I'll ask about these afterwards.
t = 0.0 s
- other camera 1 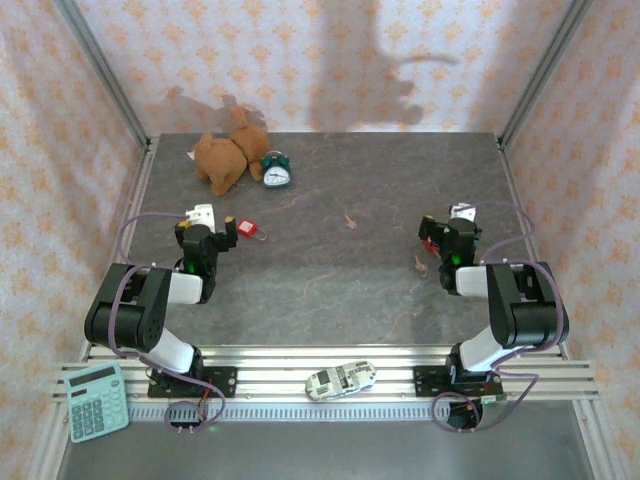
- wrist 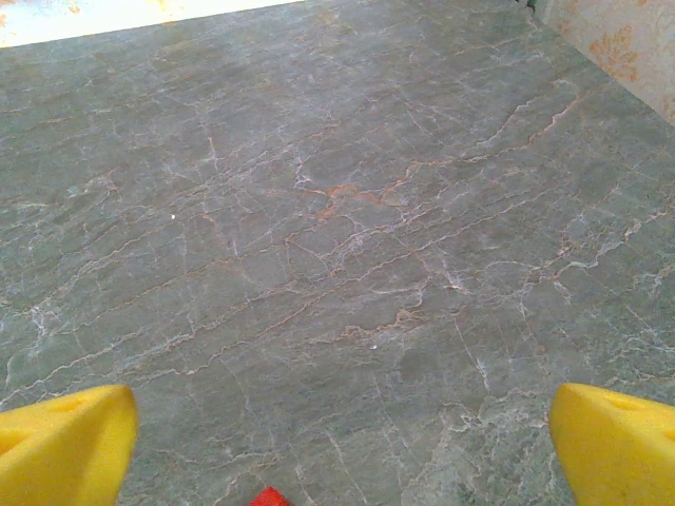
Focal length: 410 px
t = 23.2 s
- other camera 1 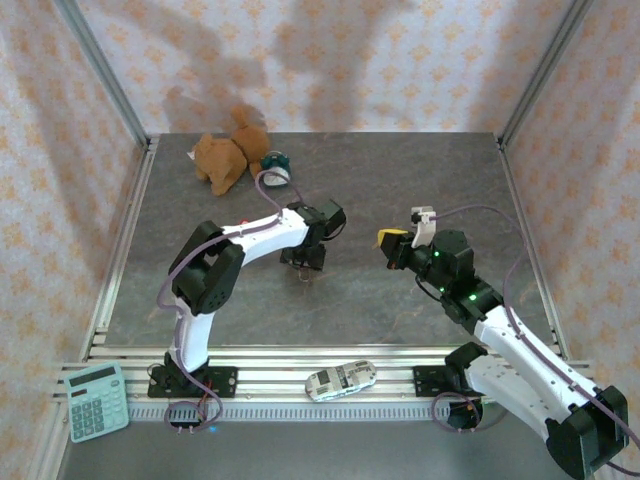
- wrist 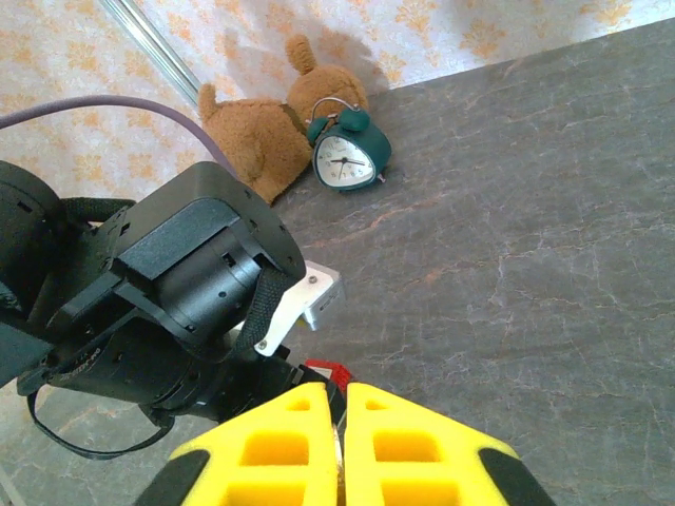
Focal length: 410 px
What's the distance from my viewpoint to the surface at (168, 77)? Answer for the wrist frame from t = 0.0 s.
Approximately 31.0cm.
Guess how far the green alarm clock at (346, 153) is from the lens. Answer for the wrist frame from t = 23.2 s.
Approximately 49.0cm.
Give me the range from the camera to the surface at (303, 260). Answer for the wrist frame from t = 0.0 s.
Approximately 19.7cm.
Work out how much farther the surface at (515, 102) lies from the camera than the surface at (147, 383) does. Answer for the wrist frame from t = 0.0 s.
Approximately 10.4cm.
